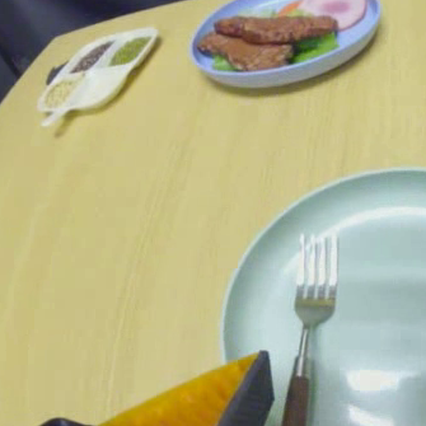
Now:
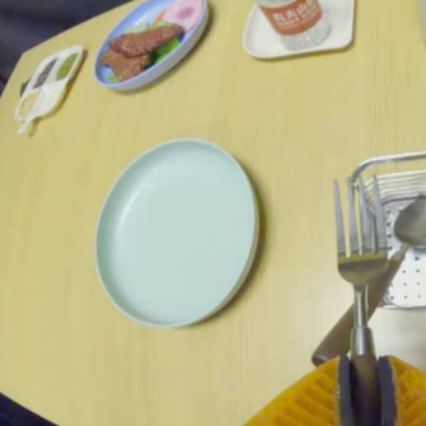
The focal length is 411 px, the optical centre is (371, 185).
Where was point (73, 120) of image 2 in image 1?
[138, 120]
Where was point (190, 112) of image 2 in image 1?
[381, 133]
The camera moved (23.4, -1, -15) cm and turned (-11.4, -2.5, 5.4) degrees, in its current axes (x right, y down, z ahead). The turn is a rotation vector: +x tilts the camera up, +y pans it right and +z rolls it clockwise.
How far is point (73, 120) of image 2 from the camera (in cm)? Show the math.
Match in image 1: (138, 120)
Lens distortion: too large to triangulate
Depth by eye ≈ 50.7 cm
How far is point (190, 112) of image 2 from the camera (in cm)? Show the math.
Match in image 1: (381, 133)
Lens distortion: too large to triangulate
Depth by eye ≈ 45.6 cm
